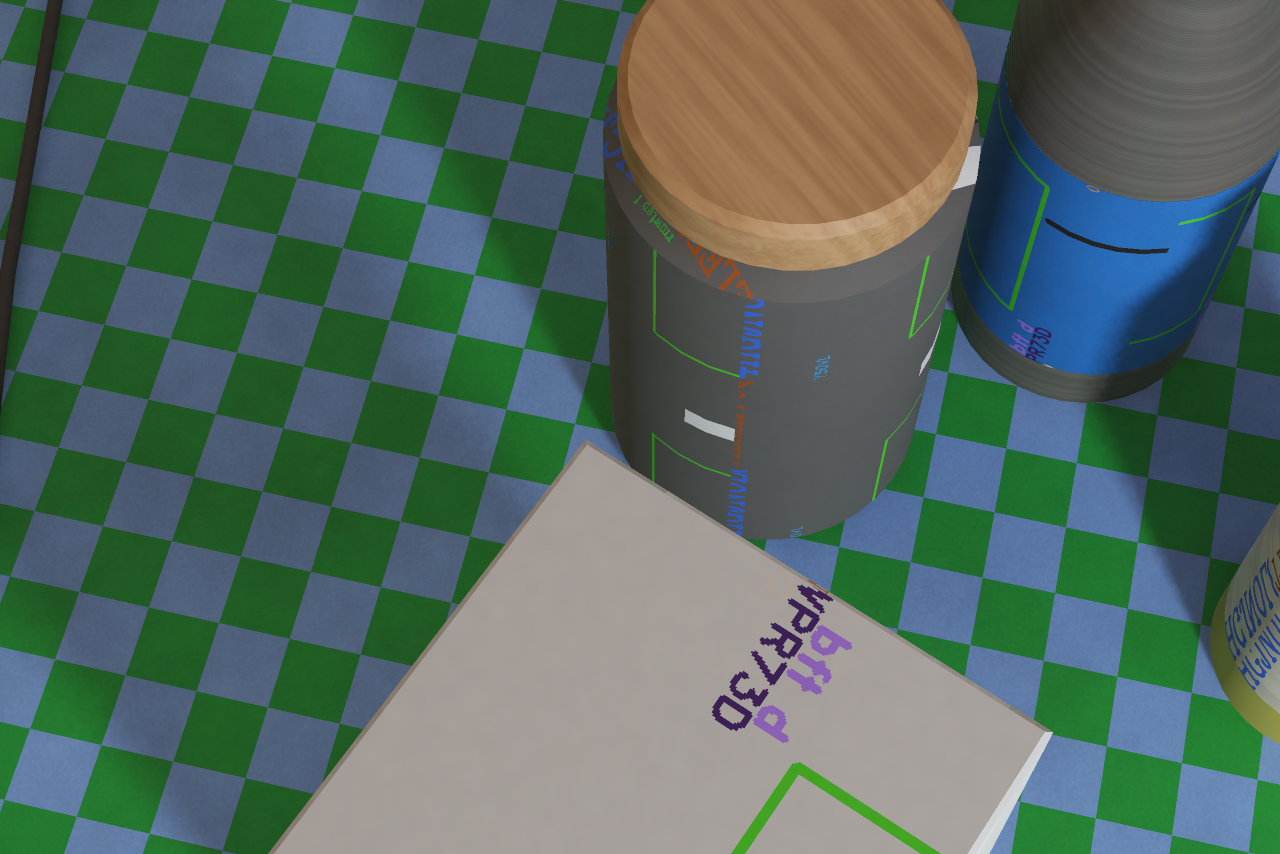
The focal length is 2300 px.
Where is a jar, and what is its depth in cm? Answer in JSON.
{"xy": [782, 246], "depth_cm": 40.4}
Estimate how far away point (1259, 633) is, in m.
0.477
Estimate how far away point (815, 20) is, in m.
0.418
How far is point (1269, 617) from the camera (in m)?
0.470
